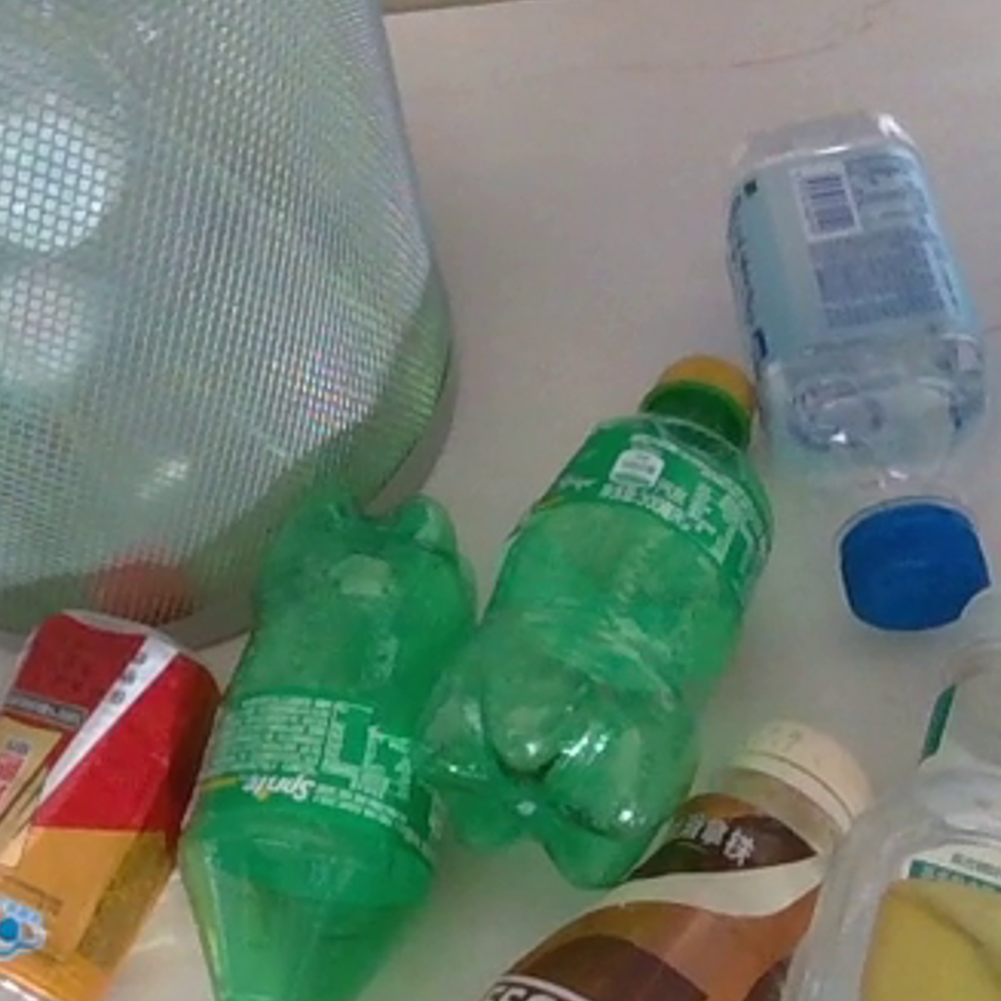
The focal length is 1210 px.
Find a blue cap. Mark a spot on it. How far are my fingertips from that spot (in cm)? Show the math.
Where the fingertips would meet: pixel (351, 938), depth: about 9.4 cm
Blue cap: pixel (913, 561), depth: about 28.7 cm
Forward = object depth - fingertip depth = 28.7 - 9.4 = 19.3 cm
Right of the fingertips: about 13.8 cm
Down from the fingertips: about -2.1 cm
Distance = sqrt(forward^2 + right^2 + down^2) = sqrt(19.3^2 + 13.8^2 + (-2.1)^2) = 23.8 cm
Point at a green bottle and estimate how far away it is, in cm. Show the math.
Position in the image: (310, 843)
Edge pixels: (201, 798), (434, 836)
Apparent size = sqrt((434 - 201)^2 + (836 - 798)^2) = 236 px
Actual size: about 5.4 cm
Distance = focal length * actual size / apparent size = 1210 * 5.4 / 236 = 27.7 cm
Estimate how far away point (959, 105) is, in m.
0.434
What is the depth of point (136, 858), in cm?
29.8
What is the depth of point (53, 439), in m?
0.298
